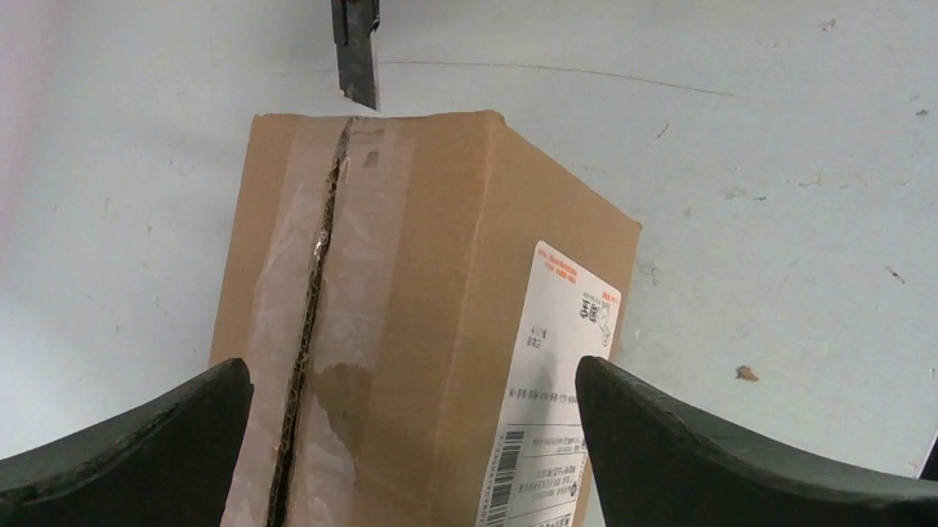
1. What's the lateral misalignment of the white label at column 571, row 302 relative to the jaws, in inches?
1.9in to the right
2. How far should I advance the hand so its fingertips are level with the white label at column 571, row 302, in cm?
2.4cm
